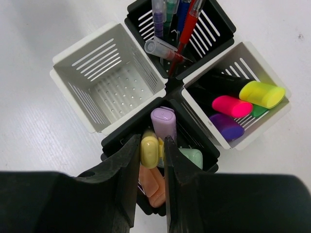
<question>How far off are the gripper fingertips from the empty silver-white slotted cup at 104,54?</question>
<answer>4.7 inches</answer>
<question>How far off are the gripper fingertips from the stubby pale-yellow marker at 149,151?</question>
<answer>0.4 inches</answer>
